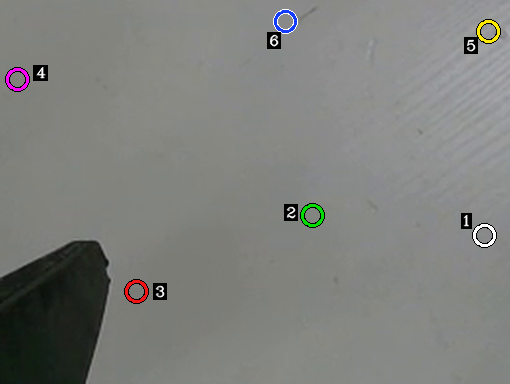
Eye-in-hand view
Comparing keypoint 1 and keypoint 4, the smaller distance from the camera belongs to keypoint 1.
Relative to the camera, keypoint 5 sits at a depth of 30.0 cm.
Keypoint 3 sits 32.6 cm from the camera.
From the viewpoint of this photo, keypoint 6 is 32.2 cm away.
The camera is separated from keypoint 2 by 31.0 cm.
